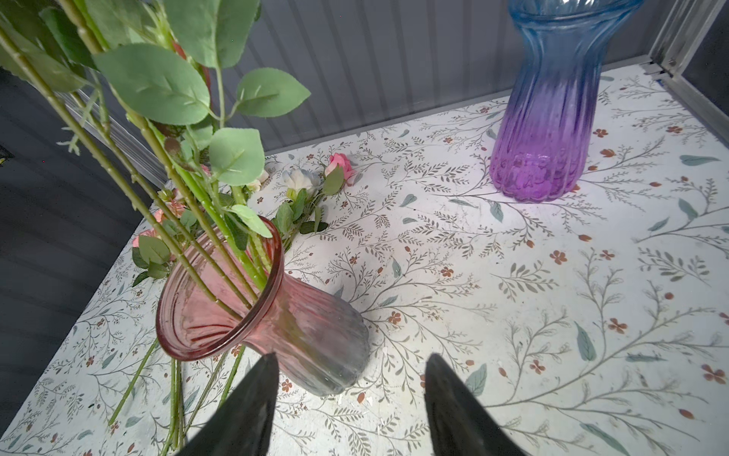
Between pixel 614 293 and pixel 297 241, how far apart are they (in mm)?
425

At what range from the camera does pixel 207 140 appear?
142 mm

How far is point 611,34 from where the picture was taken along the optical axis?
212 millimetres

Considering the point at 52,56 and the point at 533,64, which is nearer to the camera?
the point at 52,56

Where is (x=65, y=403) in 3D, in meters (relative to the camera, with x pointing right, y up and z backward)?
(-0.490, -0.294, -0.439)

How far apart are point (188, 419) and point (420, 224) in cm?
41.9

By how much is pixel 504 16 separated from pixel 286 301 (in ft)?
1.79

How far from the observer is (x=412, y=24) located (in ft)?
1.48

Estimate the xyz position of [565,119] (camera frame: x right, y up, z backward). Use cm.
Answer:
(22.2, 10.0, -26.4)

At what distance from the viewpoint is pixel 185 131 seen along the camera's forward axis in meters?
0.14

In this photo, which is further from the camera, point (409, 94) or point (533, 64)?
point (409, 94)

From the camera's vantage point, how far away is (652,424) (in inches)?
8.46

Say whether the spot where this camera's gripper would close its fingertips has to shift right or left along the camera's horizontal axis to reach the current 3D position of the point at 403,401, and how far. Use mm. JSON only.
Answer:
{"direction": "right", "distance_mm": 60}

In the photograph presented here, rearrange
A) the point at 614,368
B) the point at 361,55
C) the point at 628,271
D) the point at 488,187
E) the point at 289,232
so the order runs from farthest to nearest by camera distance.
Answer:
the point at 361,55 > the point at 289,232 > the point at 488,187 > the point at 628,271 > the point at 614,368

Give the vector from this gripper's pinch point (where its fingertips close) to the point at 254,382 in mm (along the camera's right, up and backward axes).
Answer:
(-27, 6, 19)

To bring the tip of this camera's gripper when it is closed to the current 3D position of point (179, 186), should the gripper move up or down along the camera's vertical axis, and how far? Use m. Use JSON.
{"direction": "up", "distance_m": 0.070}

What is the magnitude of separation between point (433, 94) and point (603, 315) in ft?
1.49

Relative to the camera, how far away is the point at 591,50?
22.0 cm

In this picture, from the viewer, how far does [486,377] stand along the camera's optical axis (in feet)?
0.88

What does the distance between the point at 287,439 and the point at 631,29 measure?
0.77m

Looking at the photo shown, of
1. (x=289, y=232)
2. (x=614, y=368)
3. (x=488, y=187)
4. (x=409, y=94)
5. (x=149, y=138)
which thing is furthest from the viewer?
(x=409, y=94)

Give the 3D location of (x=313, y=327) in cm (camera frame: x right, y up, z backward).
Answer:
(-3.2, -8.5, -22.0)

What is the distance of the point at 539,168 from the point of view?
0.31 m

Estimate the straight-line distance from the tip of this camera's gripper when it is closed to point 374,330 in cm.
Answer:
25.5

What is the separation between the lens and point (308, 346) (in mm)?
223

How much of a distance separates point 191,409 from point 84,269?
521mm

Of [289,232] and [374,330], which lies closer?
[374,330]
